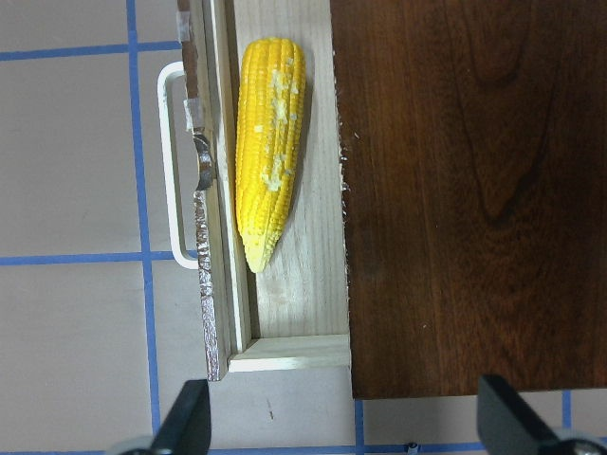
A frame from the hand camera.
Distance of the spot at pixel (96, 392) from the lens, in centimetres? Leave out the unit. 53.2
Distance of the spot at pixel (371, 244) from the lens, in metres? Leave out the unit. 0.306
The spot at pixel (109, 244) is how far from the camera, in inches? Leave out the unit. 20.4
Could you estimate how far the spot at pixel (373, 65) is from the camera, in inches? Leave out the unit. 11.6
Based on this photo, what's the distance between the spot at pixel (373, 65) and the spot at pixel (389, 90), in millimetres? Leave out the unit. 20
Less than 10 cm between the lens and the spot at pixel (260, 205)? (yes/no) No
